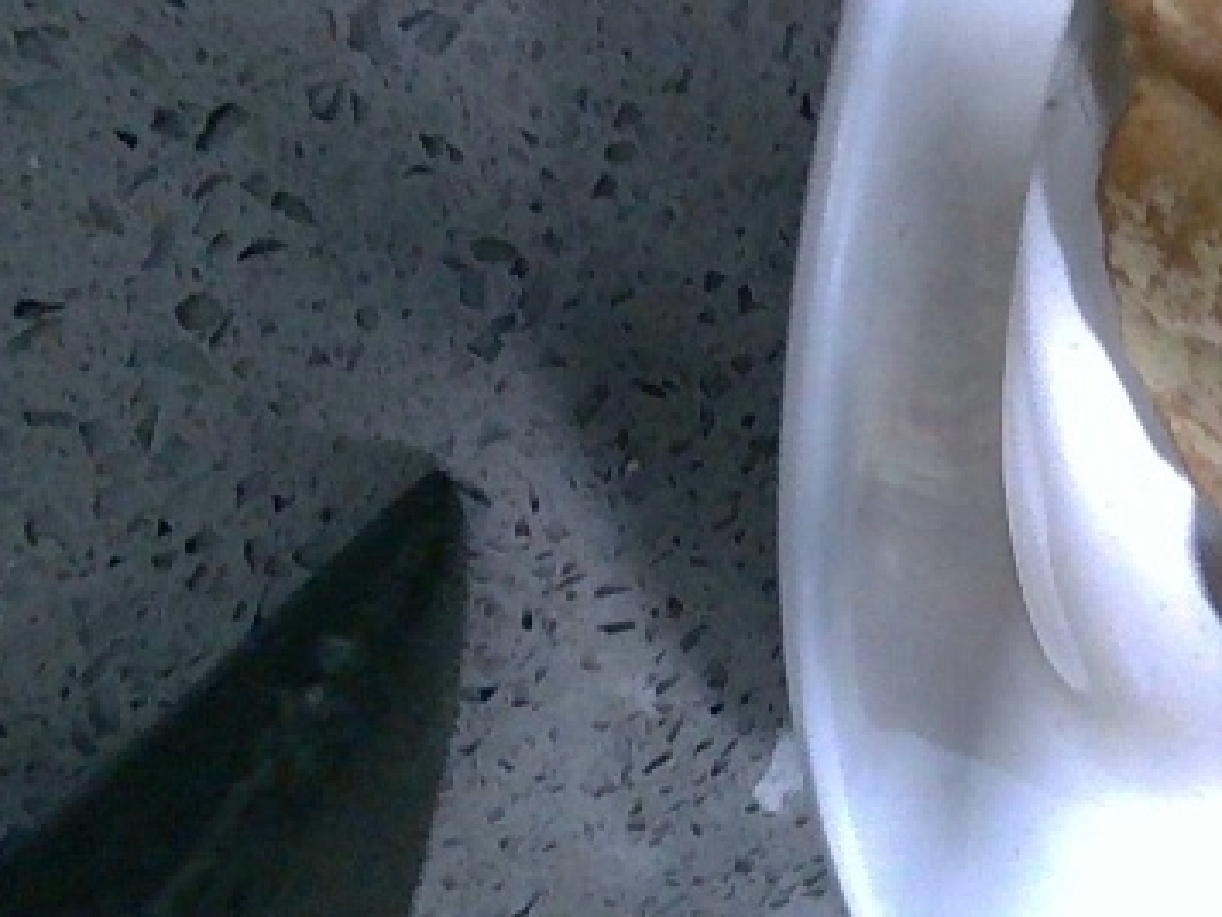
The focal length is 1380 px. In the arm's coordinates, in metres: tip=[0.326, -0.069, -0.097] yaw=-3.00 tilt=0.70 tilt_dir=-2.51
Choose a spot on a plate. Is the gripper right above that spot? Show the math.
Plate: pixel (1082, 877)
Where the gripper would land: (858, 529)
Error right in the picture ≈ 0.023 m
Error up in the picture ≈ -0.036 m
Picture right, in the arm's axes = (cos(yaw), sin(yaw)) = (cos(-3.00), sin(-3.00)) = (-0.990, -0.141)
Picture up, in the arm's axes = (-sin(yaw), cos(yaw)) = (0.141, -0.990)
Move = error right × picture right + error up × picture up = 0.023 × (-0.990, -0.141) + (-0.036) × (0.141, -0.990) = (-0.028, 0.032) m
New position = tip + move = (0.326, -0.069) + (-0.028, 0.032) = (0.298, -0.037) m
Distance to move = √((-0.028)² + 0.032²) = 0.043 m
Lined up (within 0.02 m)? 0.043 ≥ 0.02, so no
